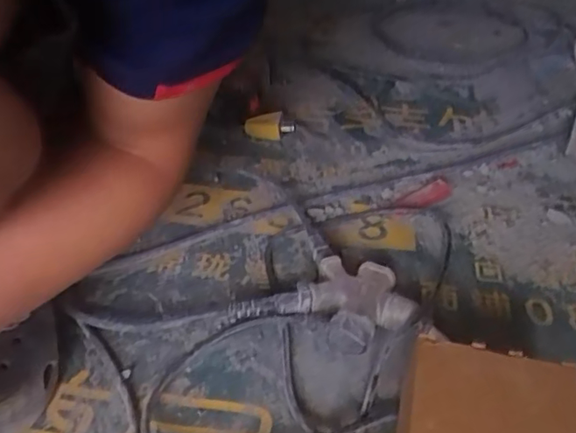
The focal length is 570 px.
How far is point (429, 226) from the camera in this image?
1.902 ft

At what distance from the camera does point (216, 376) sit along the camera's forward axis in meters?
0.45

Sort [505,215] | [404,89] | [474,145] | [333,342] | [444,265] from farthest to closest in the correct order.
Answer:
[404,89]
[474,145]
[505,215]
[444,265]
[333,342]

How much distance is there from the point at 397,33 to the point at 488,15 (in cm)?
18.5

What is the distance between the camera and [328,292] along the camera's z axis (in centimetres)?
48.2

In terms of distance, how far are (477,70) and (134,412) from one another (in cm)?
66.7

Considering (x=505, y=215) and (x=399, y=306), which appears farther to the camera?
(x=505, y=215)

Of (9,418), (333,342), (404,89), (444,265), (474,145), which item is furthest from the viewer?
(404,89)

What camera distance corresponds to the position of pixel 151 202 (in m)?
0.38

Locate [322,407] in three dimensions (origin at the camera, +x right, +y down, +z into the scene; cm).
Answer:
(2.6, 14.4, 43.1)

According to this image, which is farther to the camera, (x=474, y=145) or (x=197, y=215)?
(x=474, y=145)

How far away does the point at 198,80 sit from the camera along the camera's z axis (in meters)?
0.31

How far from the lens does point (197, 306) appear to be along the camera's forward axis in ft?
1.66

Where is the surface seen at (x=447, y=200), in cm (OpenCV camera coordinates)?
(17.3, -1.7, 61.5)

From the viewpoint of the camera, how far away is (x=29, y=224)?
330mm

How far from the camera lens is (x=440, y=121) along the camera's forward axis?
73.5 cm

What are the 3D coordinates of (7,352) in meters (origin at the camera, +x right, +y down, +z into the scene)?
(-0.209, 0.101, 0.424)

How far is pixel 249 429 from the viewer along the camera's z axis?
0.42 metres

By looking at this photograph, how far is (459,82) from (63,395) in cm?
64.6

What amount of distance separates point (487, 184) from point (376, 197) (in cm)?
12.4

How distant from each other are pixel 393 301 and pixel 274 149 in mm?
282

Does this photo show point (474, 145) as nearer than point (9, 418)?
No

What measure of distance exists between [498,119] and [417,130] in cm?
10.9
